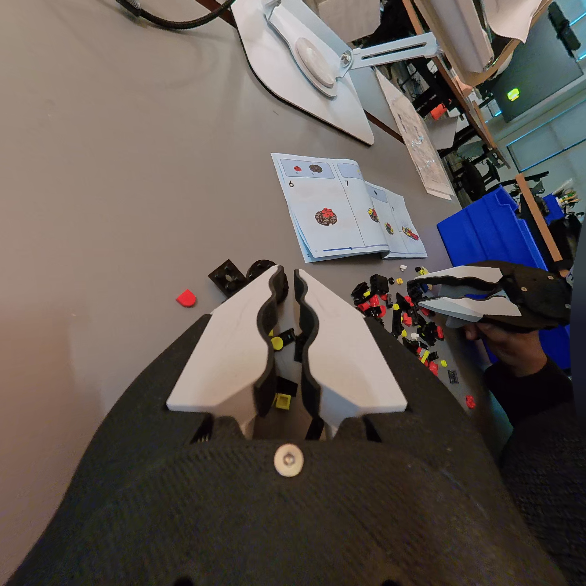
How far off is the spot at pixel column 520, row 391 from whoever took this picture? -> 319 millimetres.
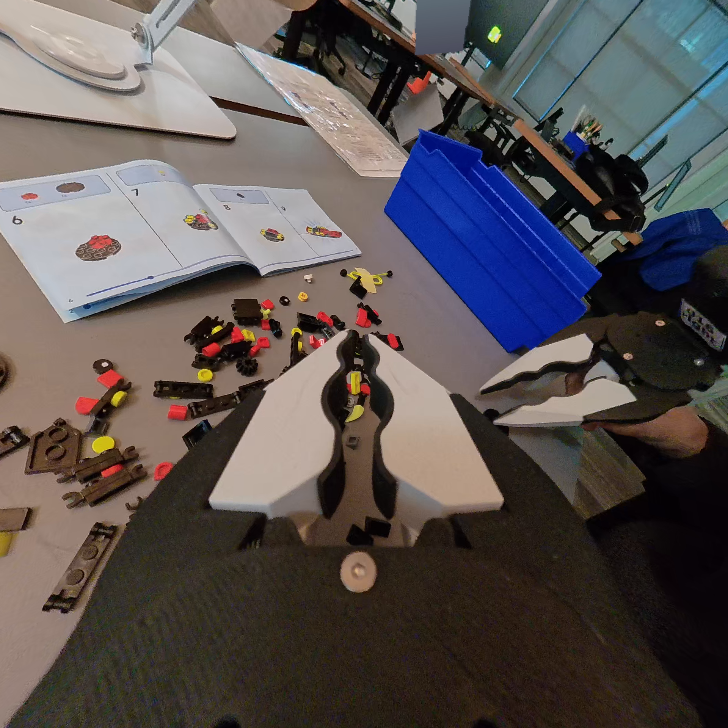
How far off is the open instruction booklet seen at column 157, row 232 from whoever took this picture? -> 199 millimetres.
